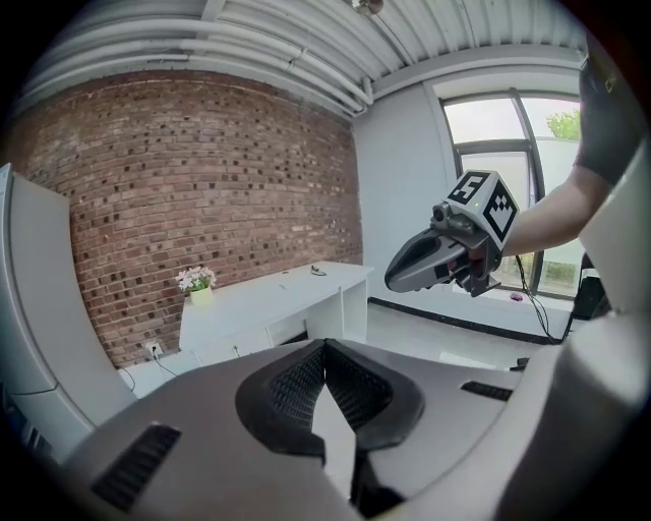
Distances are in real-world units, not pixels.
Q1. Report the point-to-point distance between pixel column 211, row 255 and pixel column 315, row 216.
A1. 0.99 m

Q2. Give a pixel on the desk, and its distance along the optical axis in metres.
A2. column 274, row 296, 0.79 m

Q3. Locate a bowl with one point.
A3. I don't see any bowl in this image.

